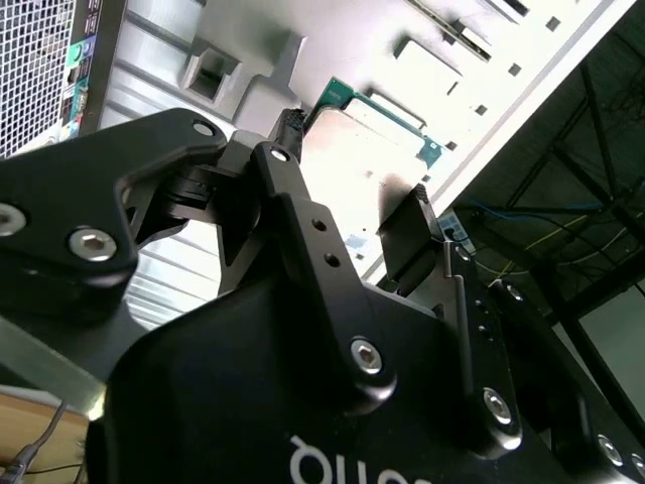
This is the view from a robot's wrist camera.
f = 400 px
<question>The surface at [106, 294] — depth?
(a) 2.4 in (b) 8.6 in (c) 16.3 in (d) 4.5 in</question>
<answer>a</answer>
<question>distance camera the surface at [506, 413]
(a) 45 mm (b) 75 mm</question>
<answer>b</answer>
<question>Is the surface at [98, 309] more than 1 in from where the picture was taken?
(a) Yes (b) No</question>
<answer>a</answer>
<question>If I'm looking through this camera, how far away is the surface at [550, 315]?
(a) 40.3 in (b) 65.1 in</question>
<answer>b</answer>
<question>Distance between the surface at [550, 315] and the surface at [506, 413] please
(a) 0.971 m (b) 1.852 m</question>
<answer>b</answer>
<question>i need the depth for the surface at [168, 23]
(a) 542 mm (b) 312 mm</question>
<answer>b</answer>
